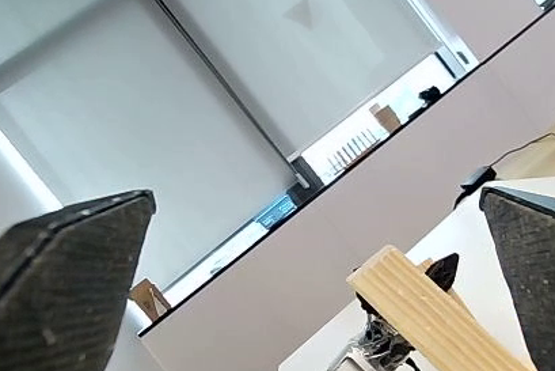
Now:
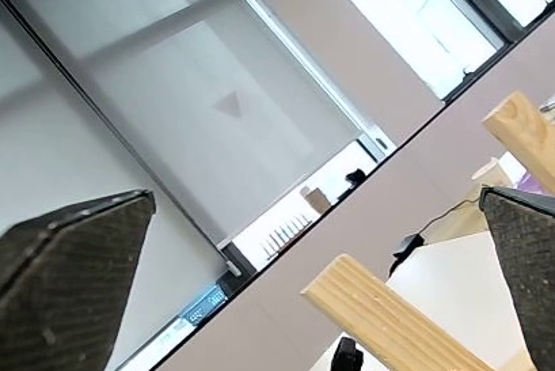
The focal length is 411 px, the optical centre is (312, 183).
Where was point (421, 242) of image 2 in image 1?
[492, 176]
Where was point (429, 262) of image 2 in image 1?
hidden
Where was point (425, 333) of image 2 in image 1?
[470, 336]
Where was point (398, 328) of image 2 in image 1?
[442, 328]
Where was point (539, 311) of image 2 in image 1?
on the gripper
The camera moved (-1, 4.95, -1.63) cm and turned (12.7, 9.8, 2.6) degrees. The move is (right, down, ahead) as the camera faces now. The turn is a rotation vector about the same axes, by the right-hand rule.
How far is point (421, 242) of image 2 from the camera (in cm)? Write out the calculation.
Same point in image 1: (492, 176)
Lens distortion: small
Corrected for the turn = (492, 176) rotated by (-12.7, -9.8, -2.6) degrees = (417, 260)
Disparity in y = 260 - 242 = 18 px
Pixels from centre = 260 - 183 = 77 px
Depth = (focal length * move down - pixels from centre * move ahead) / disparity = (411 * 4.95 - 77 * (-1.63)) / 18 = (2034.45 - (-125.51)) / 18 = 2159.96 / 18 = 120.0 cm
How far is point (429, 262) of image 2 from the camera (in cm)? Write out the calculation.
Same point in image 1: hidden, so can't triangulate
Depth ≈ 93.8 cm
